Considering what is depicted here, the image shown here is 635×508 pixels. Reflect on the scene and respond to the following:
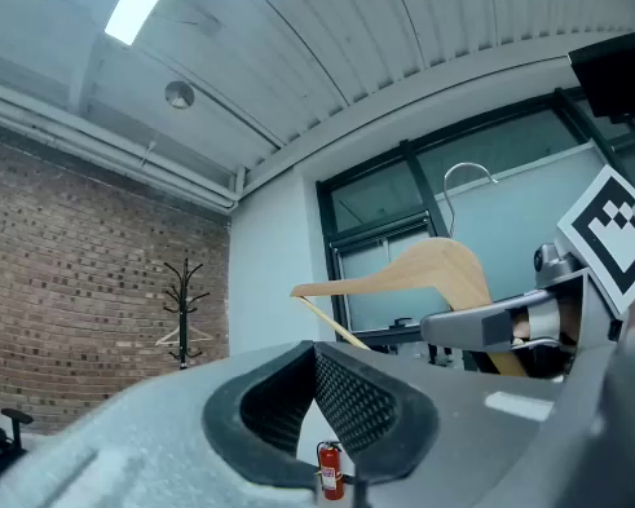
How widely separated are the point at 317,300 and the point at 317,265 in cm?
27.6

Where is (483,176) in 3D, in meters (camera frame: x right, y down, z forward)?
(1.238, -0.565, 1.150)

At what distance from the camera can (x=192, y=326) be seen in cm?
152.7

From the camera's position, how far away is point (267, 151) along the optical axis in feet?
5.935

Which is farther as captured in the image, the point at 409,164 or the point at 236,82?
the point at 409,164

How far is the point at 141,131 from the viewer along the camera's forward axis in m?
1.165

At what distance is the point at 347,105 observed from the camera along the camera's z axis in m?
1.408

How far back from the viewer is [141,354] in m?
1.095

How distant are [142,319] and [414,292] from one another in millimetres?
2091

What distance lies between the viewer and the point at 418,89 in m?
1.106

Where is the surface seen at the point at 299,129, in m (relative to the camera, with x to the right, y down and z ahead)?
(-0.160, -1.147, 1.607)

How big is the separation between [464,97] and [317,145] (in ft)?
4.114

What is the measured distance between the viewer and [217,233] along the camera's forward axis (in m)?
2.025

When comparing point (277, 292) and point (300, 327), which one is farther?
point (277, 292)

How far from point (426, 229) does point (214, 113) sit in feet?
6.363

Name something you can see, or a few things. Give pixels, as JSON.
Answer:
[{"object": "red fire extinguisher", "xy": [330, 471]}, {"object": "hanger", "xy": [437, 269]}]

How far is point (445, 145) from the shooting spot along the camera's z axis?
4.494ft

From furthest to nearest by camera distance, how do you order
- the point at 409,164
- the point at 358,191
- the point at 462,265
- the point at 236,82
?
the point at 358,191 > the point at 409,164 > the point at 236,82 > the point at 462,265
